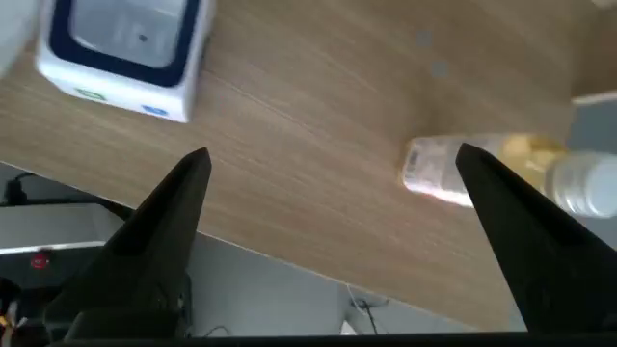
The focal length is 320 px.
Distance between the spot at (201, 254) and the yellow drink bottle at (528, 157) please Answer: 36.8 inches
I'd like the distance from the camera to the yellow drink bottle at (528, 157). Answer: 8.9 inches
So how far away from us is the spot at (201, 254) in this picture? Answer: 38.4 inches
